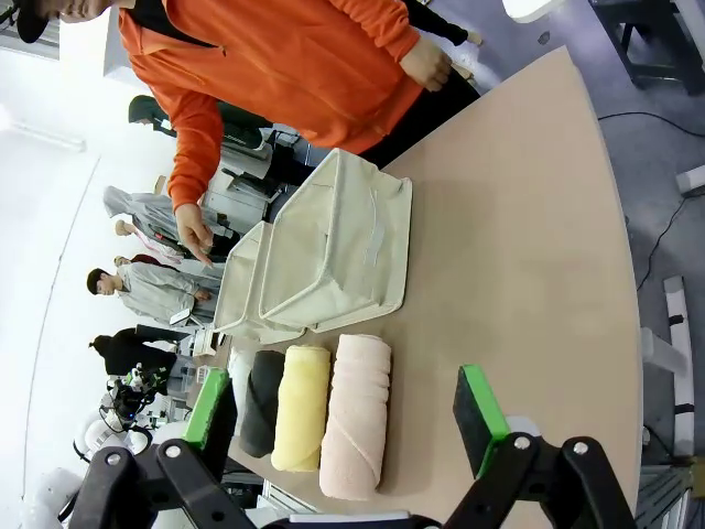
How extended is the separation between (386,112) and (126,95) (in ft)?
13.37

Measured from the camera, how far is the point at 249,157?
95.23 inches

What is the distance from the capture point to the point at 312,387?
628 millimetres

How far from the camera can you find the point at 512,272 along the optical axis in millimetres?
401

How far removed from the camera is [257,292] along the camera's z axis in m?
0.76

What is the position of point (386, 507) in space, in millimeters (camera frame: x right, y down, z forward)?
(43, 303, 455)

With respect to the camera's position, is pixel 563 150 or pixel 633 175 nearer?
pixel 563 150

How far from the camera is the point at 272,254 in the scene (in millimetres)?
758

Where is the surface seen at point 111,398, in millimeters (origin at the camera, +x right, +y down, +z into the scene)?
(-715, 371, 993)

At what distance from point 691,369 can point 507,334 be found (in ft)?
2.78

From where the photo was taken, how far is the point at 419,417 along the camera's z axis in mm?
461

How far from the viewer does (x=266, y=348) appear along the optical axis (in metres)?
0.96

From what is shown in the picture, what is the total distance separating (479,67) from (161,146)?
399.3 centimetres

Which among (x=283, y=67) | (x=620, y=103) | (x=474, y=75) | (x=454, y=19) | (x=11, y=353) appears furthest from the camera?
(x=11, y=353)

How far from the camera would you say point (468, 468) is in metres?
0.37

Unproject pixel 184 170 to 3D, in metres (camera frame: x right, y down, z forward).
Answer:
(-0.374, -0.227, 0.812)

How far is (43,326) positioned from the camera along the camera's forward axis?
3837 mm

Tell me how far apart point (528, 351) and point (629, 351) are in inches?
4.22

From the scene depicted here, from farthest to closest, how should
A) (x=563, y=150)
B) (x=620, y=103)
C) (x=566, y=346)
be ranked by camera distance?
(x=620, y=103) → (x=563, y=150) → (x=566, y=346)

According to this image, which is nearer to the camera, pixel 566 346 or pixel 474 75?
pixel 566 346

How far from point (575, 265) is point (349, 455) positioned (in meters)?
0.34

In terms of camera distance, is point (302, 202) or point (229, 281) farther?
point (229, 281)

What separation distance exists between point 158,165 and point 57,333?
2.55 metres
